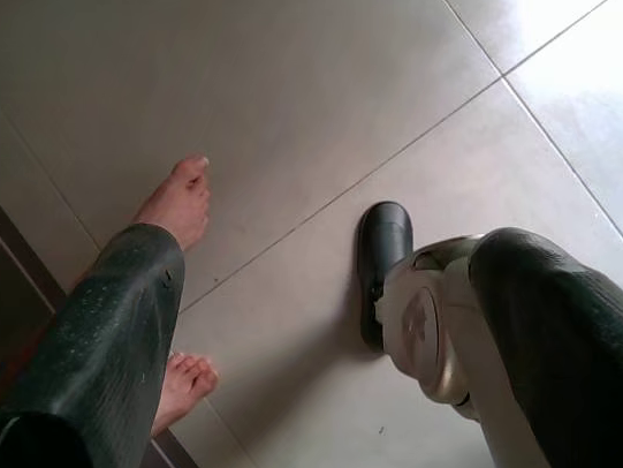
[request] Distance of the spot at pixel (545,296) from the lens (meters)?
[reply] I'd estimate 0.073 meters.
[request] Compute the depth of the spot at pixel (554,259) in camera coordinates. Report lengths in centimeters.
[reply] Looks like 8.0 centimeters.
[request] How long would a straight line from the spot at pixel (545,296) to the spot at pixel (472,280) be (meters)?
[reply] I get 0.031 meters.
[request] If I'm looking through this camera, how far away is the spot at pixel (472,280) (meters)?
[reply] 0.104 meters from the camera.
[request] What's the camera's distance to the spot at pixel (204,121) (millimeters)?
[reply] It's about 663 millimeters away.
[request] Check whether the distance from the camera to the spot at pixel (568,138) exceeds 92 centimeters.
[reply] no
